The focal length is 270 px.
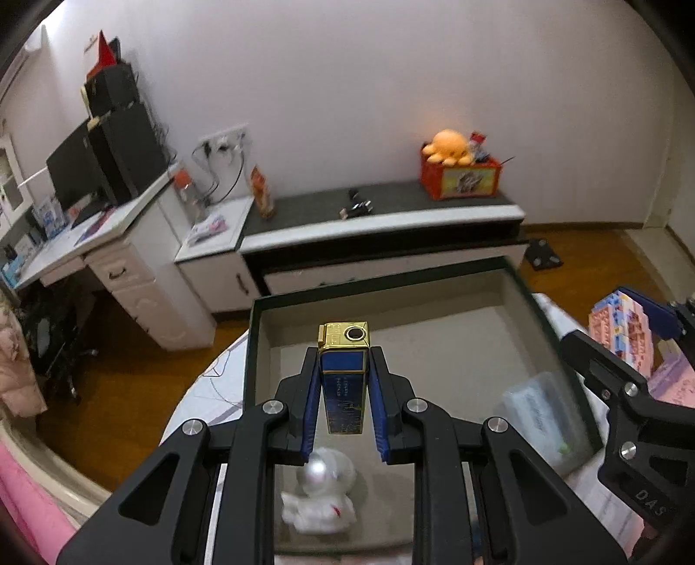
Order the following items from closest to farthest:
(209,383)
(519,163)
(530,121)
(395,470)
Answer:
(395,470), (209,383), (530,121), (519,163)

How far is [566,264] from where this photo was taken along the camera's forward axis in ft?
3.896

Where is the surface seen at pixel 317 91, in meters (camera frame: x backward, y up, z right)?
(-0.866, 0.779, -0.096)

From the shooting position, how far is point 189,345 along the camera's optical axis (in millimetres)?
1129

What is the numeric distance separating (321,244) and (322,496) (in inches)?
35.07

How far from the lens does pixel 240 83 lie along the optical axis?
79.5 centimetres

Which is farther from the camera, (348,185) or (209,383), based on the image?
(348,185)

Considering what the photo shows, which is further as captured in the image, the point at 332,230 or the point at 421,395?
the point at 332,230

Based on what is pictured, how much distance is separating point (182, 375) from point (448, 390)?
1240 mm

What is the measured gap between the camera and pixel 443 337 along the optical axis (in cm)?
26.1

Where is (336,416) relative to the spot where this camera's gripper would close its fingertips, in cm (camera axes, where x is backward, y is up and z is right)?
(0.9, -2.9, -0.2)

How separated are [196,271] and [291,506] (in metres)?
1.051

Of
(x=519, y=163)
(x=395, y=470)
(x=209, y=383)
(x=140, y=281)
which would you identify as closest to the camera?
(x=395, y=470)

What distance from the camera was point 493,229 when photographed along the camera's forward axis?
0.986 meters

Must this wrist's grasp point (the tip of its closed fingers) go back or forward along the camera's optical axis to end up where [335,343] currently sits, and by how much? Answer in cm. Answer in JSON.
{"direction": "back", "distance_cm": 2.8}

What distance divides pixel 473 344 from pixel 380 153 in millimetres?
1061

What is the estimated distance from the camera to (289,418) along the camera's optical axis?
0.252 ft

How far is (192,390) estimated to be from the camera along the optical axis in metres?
0.255

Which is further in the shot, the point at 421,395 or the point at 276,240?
the point at 276,240

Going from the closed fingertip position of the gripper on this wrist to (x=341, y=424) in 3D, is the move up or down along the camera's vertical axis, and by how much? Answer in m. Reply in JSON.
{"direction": "down", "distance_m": 0.037}

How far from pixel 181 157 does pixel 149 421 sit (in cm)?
124.2

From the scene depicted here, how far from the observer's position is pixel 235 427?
0.236 ft

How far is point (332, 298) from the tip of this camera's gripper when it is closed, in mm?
138

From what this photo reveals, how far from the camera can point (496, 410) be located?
0.646ft

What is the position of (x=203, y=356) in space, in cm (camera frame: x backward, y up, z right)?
(-112.6, -33.5, -65.6)

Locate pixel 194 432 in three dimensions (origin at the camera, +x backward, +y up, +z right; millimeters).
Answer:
(-61, -43, -43)

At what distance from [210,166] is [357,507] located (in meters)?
1.288
